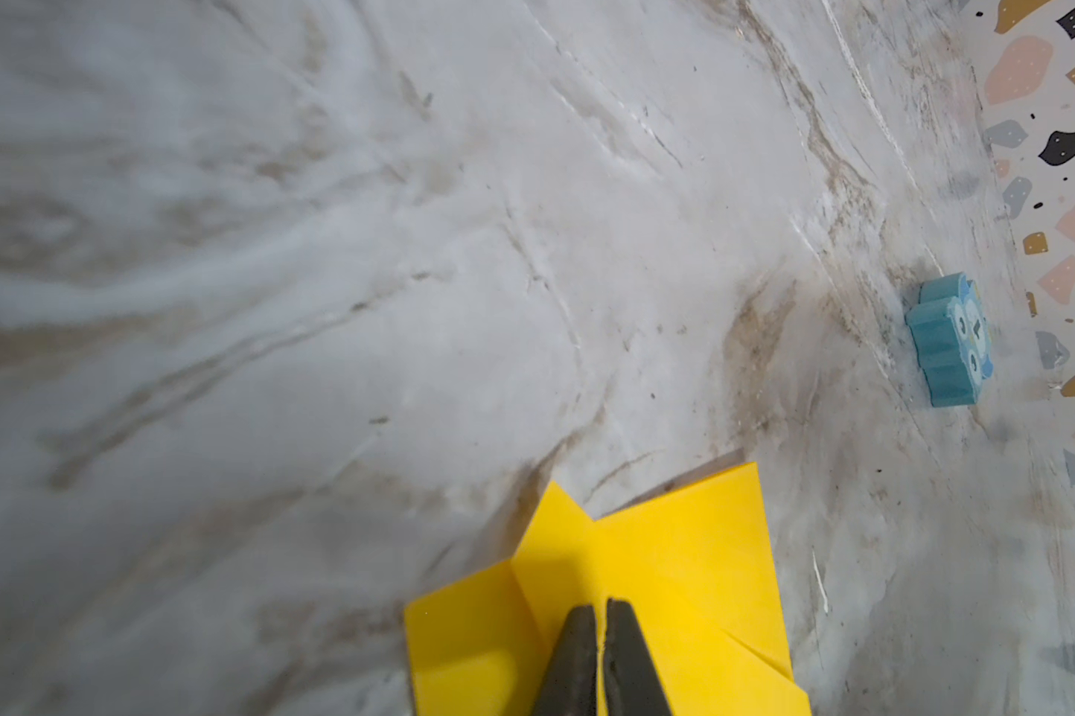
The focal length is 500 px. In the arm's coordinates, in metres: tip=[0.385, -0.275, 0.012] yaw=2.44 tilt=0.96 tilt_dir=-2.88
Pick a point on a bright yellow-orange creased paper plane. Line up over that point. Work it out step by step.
Bright yellow-orange creased paper plane: pixel (678, 554)
Spot straight below the gripper: (576, 636)
Offset right in the image ≈ 0.028 m
Offset up in the image ≈ 0.012 m
Image right, in the arm's axes = (cos(yaw), sin(yaw)) = (cos(2.44), sin(2.44)) = (-0.764, 0.645)
Image up, in the arm's axes = (-sin(yaw), cos(yaw)) = (-0.645, -0.764)
Move = offset right · image right + offset up · image up = 0.028 · (-0.764, 0.645) + 0.012 · (-0.645, -0.764) = (-0.029, 0.009) m
Goal = tip + move = (0.385, -0.275) + (-0.029, 0.009) = (0.356, -0.266) m
Length of the move = √((-0.029)² + 0.009²) = 0.030 m
Already lined up (within 0.02 m)? 0.030 ≥ 0.02, so no
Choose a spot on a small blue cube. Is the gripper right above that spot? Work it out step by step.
Small blue cube: pixel (946, 321)
Spot straight below the gripper: (576, 636)
Offset right in the image ≈ 0.208 m
Offset up in the image ≈ 0.099 m
Image right, in the arm's axes = (cos(yaw), sin(yaw)) = (cos(2.44), sin(2.44)) = (-0.764, 0.645)
Image up, in the arm's axes = (-sin(yaw), cos(yaw)) = (-0.645, -0.764)
Move = offset right · image right + offset up · image up = 0.208 · (-0.764, 0.645) + 0.099 · (-0.645, -0.764) = (-0.223, 0.059) m
Goal = tip + move = (0.385, -0.275) + (-0.223, 0.059) = (0.162, -0.216) m
Length of the move = √((-0.223)² + 0.059²) = 0.231 m
Lined up (within 0.02 m)? 0.231 ≥ 0.02, so no
